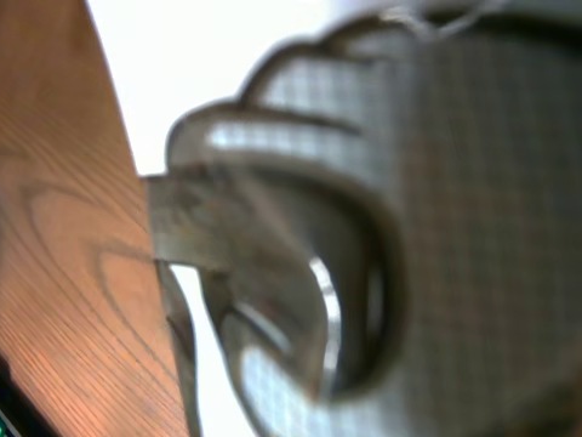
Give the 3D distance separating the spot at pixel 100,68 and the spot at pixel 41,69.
0.082 metres
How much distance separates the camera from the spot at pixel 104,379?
0.322 metres
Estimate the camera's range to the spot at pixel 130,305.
0.313 metres
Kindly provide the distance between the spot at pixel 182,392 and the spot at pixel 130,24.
0.296 metres
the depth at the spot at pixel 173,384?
0.291 metres
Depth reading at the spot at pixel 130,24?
0.324 metres
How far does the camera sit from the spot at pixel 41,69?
0.373 metres
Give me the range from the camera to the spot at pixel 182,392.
0.285 metres
